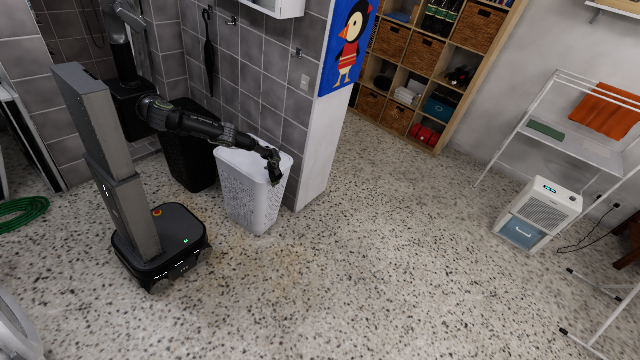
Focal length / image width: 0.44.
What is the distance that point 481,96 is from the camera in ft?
10.004

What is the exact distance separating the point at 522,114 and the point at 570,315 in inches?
71.12

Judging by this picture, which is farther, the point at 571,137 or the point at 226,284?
the point at 571,137

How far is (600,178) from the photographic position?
9.018 ft

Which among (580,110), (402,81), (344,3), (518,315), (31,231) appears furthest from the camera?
(402,81)

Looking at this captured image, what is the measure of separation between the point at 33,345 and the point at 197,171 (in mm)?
1258

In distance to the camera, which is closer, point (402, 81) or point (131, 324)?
point (131, 324)

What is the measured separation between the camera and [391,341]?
68.21 inches

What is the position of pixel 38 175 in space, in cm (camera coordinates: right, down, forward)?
(-201.8, -3.2, 212.0)

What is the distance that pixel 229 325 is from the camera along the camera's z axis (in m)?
1.640

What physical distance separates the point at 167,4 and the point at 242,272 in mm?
1827

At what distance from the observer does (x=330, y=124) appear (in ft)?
6.412

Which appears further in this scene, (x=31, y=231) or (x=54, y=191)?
(x=54, y=191)

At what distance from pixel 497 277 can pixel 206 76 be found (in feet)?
8.649

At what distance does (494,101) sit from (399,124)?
3.215 ft

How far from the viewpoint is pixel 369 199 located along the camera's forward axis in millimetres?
2578

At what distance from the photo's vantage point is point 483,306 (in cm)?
201.0

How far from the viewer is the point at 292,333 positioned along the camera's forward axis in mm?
1668

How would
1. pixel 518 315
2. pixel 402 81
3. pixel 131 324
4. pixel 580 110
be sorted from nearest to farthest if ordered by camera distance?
pixel 131 324 < pixel 518 315 < pixel 580 110 < pixel 402 81

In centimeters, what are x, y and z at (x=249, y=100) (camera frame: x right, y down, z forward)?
(-48.0, -54.1, 201.5)

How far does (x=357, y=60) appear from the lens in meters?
1.734

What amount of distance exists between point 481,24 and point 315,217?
82.68 inches

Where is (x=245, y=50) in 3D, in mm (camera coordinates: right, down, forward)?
(-458, -796, 1818)
